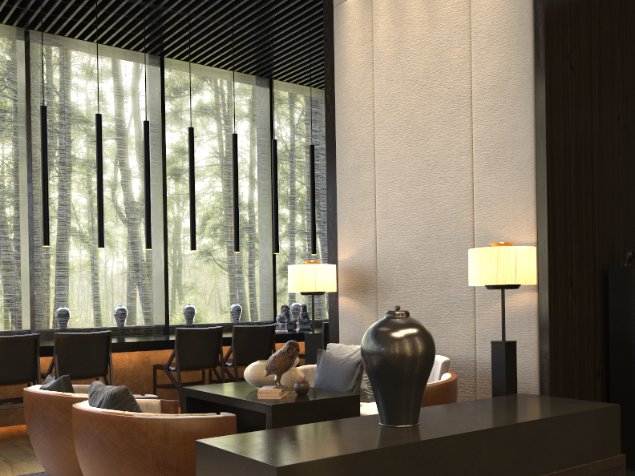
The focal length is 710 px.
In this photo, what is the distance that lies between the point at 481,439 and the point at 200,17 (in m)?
6.01

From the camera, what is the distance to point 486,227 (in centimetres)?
446

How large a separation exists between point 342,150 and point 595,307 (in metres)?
2.33

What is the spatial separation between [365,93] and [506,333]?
221 cm

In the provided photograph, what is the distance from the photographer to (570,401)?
3.41 metres

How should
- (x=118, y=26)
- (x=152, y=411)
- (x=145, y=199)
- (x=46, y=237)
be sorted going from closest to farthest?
(x=152, y=411) < (x=46, y=237) < (x=145, y=199) < (x=118, y=26)

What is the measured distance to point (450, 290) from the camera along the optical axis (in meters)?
4.67

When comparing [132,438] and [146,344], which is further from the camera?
[146,344]

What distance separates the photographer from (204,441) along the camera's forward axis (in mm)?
2609

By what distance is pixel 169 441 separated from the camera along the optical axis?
2846 mm

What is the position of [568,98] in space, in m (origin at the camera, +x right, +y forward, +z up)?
(1.48, 4.25, 0.82)

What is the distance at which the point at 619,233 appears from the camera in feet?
14.7

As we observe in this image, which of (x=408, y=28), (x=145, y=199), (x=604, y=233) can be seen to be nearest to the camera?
(x=604, y=233)

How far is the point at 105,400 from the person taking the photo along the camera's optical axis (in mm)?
2963

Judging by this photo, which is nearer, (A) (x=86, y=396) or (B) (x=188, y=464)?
(B) (x=188, y=464)

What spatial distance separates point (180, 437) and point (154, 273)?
5.65 m

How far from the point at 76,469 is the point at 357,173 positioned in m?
3.01

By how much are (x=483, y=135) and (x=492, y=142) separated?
9cm

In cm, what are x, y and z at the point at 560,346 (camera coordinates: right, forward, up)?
(141, 406, -63)

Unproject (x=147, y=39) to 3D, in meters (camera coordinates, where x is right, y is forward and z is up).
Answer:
(-1.88, 8.16, 2.19)

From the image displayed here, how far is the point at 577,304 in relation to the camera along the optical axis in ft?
13.7

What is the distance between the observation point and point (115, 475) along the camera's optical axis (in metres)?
2.87
